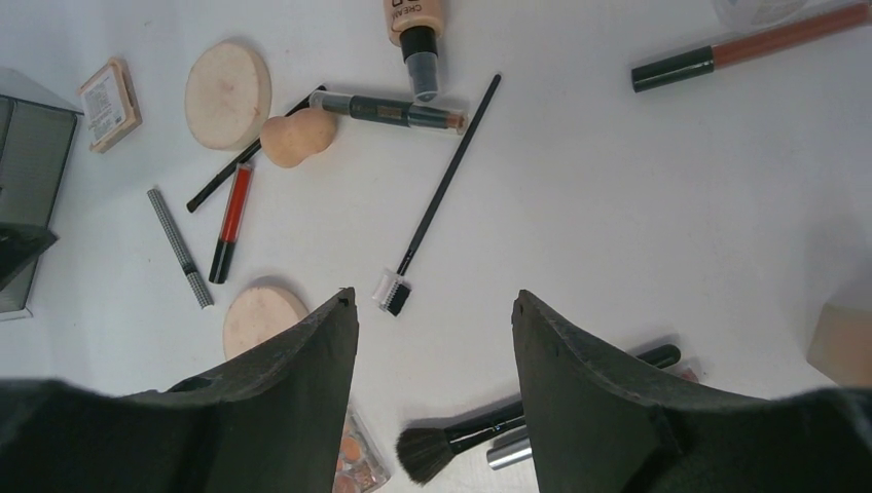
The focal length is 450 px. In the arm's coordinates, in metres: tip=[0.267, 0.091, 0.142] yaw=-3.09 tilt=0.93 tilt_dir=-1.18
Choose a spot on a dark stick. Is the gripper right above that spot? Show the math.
Dark stick: pixel (244, 158)
Spot straight below the gripper: (528, 267)
Offset right in the picture ≈ -0.238 m
Offset up in the picture ≈ 0.082 m
Picture right, in the arm's axes = (cos(yaw), sin(yaw)) = (cos(-3.09), sin(-3.09)) = (-0.999, -0.052)
Picture up, in the arm's axes = (-sin(yaw), cos(yaw)) = (0.052, -0.999)
Move = offset right × picture right + offset up × picture up = -0.238 × (-0.999, -0.052) + 0.082 × (0.052, -0.999) = (0.242, -0.070) m
New position = tip + move = (0.267, 0.091) + (0.242, -0.070) = (0.509, 0.021) m
Distance to move = √(0.242² + (-0.070)²) = 0.252 m
Lined up (within 0.02 m)? 0.252 ≥ 0.02, so no
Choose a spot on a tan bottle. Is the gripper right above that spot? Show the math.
Tan bottle: pixel (415, 20)
Spot straight below the gripper: (528, 267)
Offset right in the picture ≈ -0.063 m
Offset up in the picture ≈ 0.151 m
Picture right, in the arm's axes = (cos(yaw), sin(yaw)) = (cos(-3.09), sin(-3.09)) = (-0.999, -0.052)
Picture up, in the arm's axes = (-sin(yaw), cos(yaw)) = (0.052, -0.999)
Move = offset right × picture right + offset up × picture up = -0.063 × (-0.999, -0.052) + 0.151 × (0.052, -0.999) = (0.071, -0.148) m
New position = tip + move = (0.267, 0.091) + (0.071, -0.148) = (0.338, -0.057) m
Distance to move = √(0.071² + (-0.148)²) = 0.164 m
Lined up (within 0.02 m)? 0.164 ≥ 0.02, so no
